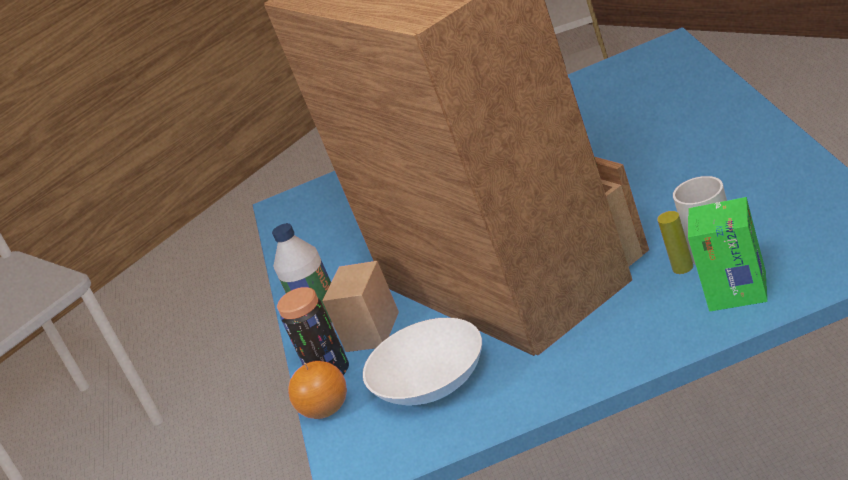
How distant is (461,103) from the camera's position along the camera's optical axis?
1.660 metres

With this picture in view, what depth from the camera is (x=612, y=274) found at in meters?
1.879

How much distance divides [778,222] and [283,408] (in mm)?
1832

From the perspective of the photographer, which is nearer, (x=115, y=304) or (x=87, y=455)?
(x=87, y=455)

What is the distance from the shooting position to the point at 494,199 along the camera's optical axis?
1725mm

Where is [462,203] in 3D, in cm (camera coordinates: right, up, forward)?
(4.8, 4.6, 174.7)

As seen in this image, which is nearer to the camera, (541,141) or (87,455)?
(541,141)

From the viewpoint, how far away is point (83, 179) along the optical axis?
426.7 centimetres

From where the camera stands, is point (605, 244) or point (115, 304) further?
point (115, 304)

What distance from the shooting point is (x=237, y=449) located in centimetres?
338.9

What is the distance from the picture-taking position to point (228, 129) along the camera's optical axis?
15.107 ft

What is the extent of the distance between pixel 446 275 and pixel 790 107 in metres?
2.238

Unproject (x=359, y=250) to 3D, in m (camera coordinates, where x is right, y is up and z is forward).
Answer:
(-0.104, -0.017, 2.231)

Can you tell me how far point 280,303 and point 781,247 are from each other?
0.679m

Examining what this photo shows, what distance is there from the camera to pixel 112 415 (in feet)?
12.185

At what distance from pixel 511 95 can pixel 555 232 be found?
0.203m

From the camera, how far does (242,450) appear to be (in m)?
3.379
